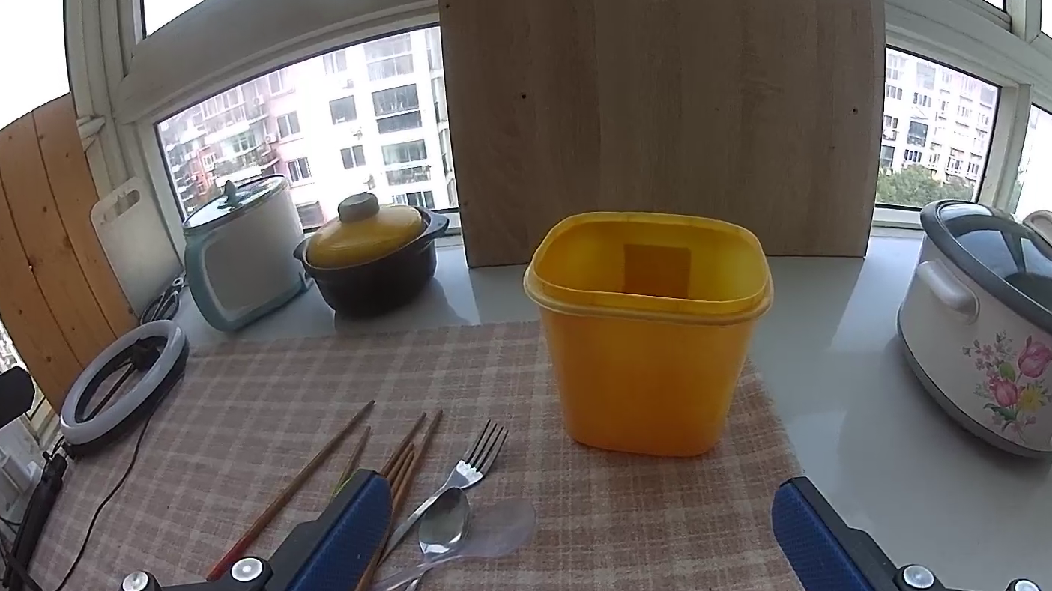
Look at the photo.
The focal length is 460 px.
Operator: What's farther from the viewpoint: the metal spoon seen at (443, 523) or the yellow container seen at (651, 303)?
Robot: The metal spoon.
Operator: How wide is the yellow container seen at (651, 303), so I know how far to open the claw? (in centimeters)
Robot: 11.8 centimeters.
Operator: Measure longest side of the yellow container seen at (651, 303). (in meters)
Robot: 0.172 meters.
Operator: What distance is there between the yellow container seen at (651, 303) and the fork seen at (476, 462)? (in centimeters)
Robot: 18.4 centimeters.
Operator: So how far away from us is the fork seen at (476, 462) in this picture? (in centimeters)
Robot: 32.9 centimeters.
